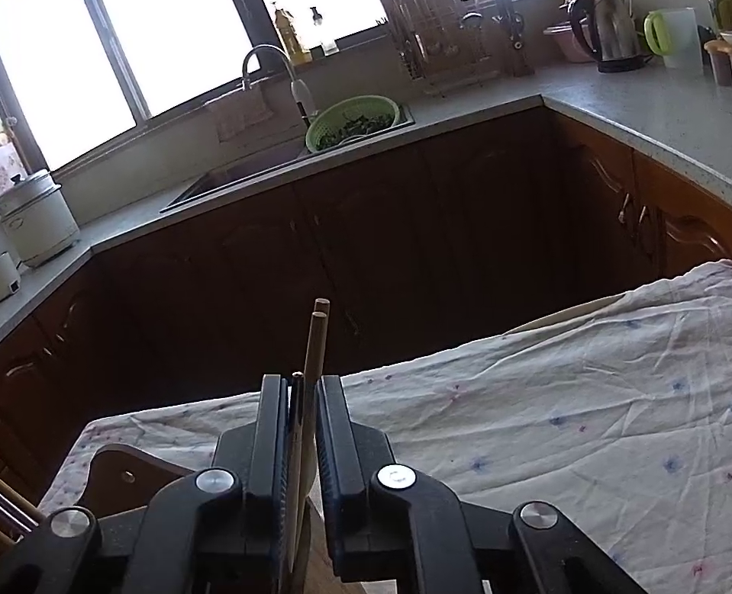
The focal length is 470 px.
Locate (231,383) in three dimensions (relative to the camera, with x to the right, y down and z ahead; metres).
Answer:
(-0.460, 0.305, 1.574)

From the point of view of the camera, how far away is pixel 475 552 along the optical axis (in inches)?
2.70

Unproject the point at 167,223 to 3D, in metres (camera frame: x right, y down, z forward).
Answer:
(-0.575, -0.212, 1.275)

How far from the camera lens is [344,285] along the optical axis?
1361mm

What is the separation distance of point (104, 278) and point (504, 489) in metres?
1.437

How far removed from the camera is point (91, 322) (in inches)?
49.93

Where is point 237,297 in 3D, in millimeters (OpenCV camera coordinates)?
(-390, 2, 1395)

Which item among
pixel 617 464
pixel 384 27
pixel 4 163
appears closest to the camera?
pixel 617 464

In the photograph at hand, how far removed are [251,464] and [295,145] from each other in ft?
5.167

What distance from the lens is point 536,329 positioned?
0.425 meters

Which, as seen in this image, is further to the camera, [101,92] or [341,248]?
[101,92]

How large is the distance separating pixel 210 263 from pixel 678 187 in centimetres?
120.6

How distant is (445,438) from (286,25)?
1.585 metres

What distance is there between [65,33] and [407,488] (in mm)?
2398

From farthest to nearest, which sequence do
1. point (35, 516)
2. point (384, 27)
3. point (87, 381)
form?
point (384, 27) → point (87, 381) → point (35, 516)

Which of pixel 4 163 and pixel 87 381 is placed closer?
pixel 87 381

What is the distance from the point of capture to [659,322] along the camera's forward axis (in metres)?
0.368

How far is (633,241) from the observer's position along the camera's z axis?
0.806 meters

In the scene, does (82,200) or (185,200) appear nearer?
(185,200)

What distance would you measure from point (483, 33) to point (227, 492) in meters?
1.574

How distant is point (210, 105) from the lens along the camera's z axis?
161.9cm

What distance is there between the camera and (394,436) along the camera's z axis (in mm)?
378

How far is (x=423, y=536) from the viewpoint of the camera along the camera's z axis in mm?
68
